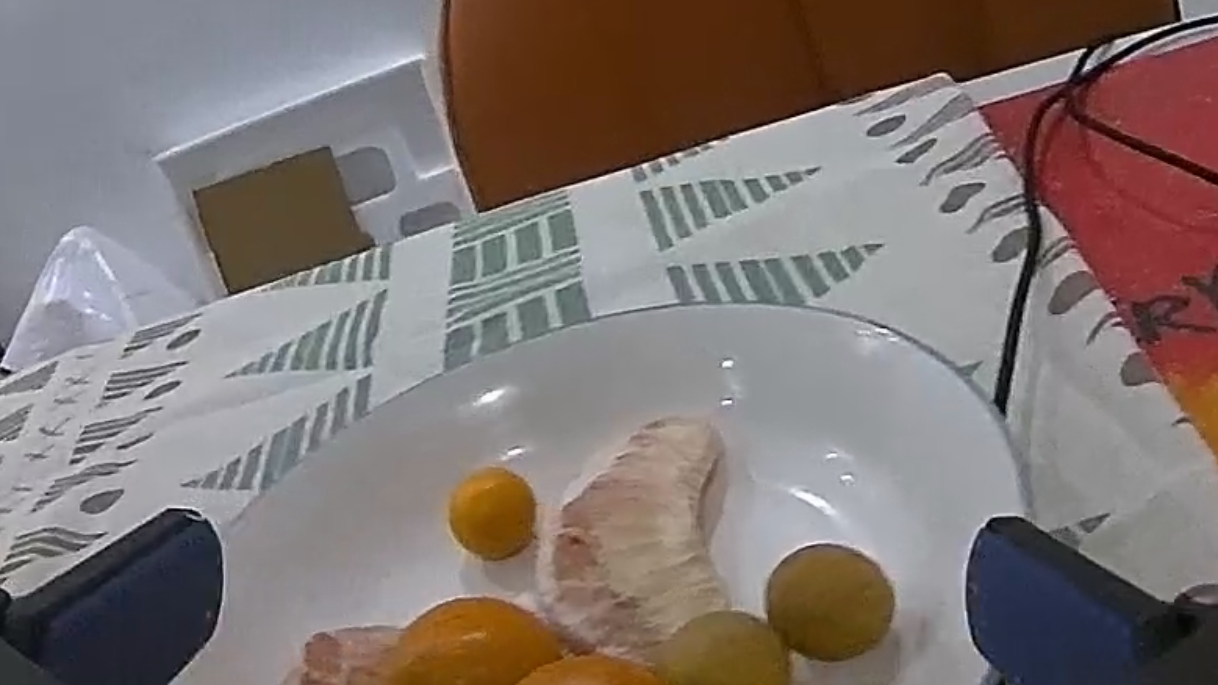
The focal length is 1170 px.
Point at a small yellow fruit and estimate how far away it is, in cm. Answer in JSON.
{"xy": [829, 596], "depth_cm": 22.7}
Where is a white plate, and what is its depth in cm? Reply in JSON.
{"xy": [854, 435], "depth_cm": 27.5}
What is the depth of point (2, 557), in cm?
38.4
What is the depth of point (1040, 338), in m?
0.298
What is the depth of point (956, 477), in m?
0.237
